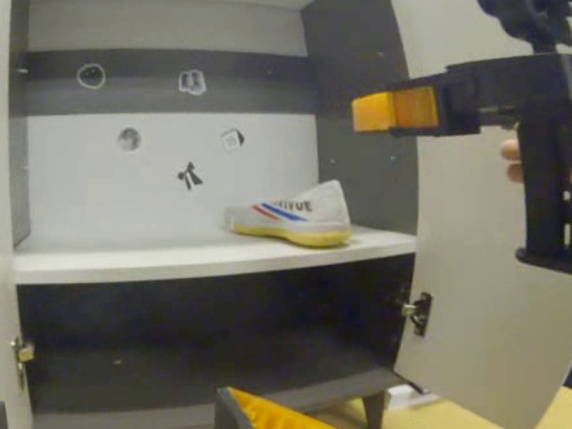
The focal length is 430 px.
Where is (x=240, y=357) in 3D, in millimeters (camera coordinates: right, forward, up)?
(-52, 587, -238)

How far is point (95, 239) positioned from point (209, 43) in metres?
0.46

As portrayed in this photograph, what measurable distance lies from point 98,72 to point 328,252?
0.50 metres

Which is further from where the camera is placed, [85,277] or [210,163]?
[210,163]

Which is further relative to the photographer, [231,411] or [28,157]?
[28,157]

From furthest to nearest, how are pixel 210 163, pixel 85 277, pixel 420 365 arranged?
pixel 210 163
pixel 420 365
pixel 85 277

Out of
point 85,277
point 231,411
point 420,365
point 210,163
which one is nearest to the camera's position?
point 231,411

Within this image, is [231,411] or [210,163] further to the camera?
[210,163]

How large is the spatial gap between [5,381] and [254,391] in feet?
1.00

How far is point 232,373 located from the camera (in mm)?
534

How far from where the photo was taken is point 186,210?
0.73 m

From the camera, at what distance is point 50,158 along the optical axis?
597 mm

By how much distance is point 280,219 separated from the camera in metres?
0.53

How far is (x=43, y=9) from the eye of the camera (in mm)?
541

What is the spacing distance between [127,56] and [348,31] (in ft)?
1.28

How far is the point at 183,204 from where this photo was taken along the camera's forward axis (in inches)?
28.57

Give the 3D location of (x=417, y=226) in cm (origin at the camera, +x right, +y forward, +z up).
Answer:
(18.3, 55.0, -1.9)

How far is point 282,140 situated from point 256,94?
11.0cm

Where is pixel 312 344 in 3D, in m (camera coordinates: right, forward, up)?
(0.056, 0.645, -0.230)

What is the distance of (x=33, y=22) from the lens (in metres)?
0.54

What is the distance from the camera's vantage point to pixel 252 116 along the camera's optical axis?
0.76 meters

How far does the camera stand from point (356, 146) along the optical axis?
67.5 centimetres

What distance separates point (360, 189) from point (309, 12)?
1.316ft
